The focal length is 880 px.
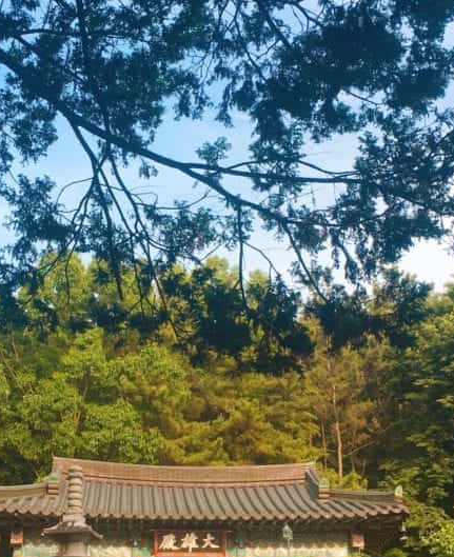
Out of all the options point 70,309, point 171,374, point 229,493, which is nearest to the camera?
point 70,309

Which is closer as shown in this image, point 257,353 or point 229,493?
point 257,353

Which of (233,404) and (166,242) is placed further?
(233,404)

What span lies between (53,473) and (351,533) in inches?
323

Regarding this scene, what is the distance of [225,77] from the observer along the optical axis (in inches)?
265

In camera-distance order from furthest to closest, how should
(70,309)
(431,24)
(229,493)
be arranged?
1. (229,493)
2. (70,309)
3. (431,24)

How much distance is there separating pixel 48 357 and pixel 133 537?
32.6 feet

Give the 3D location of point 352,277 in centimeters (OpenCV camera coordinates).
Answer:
(92, 0, 658)

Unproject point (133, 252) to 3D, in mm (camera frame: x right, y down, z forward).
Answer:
(-735, -202, 6856)

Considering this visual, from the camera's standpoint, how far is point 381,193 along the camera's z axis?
6357 mm

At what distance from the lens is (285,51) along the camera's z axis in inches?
251

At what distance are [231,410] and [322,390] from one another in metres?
3.91

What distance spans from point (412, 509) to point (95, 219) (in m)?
21.1

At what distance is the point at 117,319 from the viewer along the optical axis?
6.66 metres

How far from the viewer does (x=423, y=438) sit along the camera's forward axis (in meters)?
28.8

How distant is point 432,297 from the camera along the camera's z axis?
111ft

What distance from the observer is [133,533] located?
22.5 m

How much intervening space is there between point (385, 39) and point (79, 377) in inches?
960

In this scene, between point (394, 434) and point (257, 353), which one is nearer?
point (257, 353)

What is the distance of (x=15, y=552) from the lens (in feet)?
70.8

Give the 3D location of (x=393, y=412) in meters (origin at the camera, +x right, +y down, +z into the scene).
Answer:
(6.23, 5.04, 32.95)

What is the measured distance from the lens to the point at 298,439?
3151 cm

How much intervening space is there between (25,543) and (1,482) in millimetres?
7587
